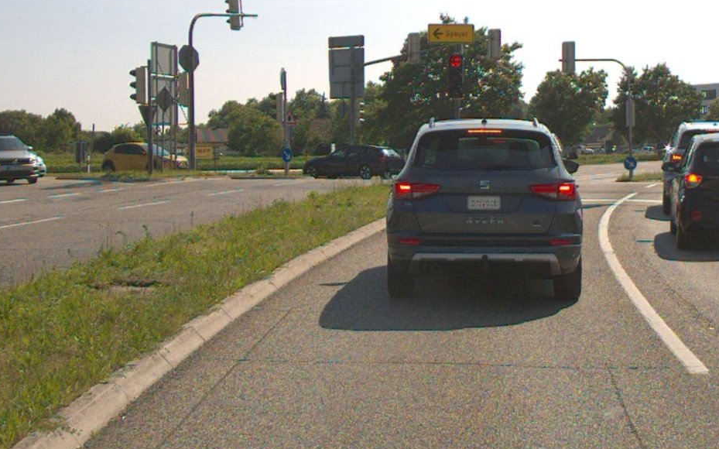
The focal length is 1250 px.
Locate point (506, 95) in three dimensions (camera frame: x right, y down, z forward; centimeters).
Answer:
(876, -733, 7400)

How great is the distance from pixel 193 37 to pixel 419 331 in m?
35.9

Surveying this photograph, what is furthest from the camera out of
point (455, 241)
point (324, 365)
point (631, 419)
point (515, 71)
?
point (515, 71)

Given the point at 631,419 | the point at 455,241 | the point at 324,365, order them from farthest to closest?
the point at 455,241, the point at 324,365, the point at 631,419

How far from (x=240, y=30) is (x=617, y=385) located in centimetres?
4174

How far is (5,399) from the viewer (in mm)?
6516

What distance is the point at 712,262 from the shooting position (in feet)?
47.8

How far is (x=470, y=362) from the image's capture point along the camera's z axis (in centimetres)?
835

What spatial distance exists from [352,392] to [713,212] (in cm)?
971

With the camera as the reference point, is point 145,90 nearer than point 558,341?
No

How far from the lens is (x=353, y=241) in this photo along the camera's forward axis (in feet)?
55.8

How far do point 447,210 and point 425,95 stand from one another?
207ft

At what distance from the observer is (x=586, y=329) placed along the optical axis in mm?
9775

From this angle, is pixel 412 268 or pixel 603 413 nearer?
pixel 603 413

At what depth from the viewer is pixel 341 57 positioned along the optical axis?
5956cm

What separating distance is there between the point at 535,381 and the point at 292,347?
1.97m

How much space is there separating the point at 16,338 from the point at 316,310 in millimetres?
3156

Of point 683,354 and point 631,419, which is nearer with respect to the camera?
point 631,419

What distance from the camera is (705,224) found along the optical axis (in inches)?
625

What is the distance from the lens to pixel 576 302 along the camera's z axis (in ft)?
36.8

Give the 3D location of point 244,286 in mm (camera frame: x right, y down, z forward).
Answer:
(-1029, 519, 11327)

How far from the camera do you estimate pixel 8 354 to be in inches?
299

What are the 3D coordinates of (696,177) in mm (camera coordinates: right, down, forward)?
(4589, -606, 16835)
